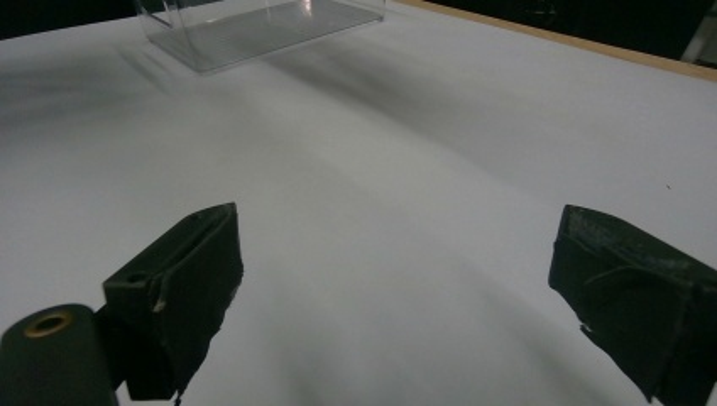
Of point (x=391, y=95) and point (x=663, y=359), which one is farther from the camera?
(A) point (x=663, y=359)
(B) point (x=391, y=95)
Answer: (B)
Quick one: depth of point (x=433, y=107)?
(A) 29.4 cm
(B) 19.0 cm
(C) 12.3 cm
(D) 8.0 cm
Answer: (A)
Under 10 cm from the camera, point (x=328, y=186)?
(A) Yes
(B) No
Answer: (B)
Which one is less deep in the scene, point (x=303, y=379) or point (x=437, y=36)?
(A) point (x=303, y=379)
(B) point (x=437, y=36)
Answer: (A)
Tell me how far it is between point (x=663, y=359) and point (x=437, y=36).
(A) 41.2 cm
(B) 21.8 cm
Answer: (A)
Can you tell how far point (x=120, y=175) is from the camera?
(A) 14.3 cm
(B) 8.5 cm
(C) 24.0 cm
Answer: (C)
